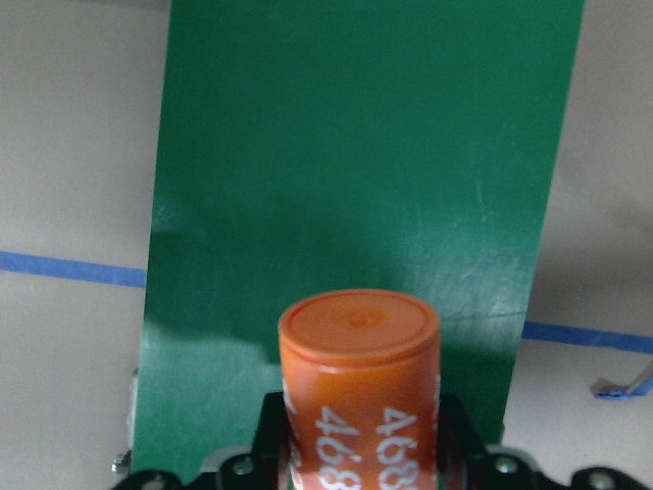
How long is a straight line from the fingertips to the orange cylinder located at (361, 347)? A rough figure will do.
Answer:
Looks like 5 centimeters.
